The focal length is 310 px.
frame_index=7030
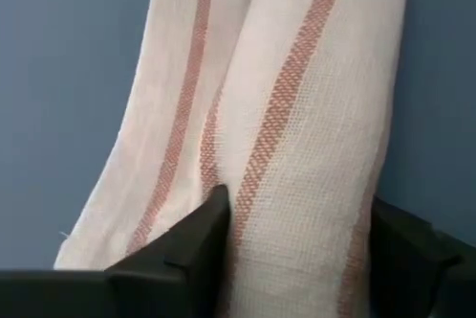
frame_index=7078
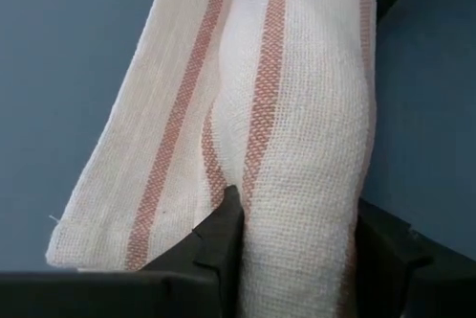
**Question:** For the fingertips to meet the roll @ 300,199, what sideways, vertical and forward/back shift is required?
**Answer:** right by 0.1 centimetres, up by 1.7 centimetres, back by 2.5 centimetres

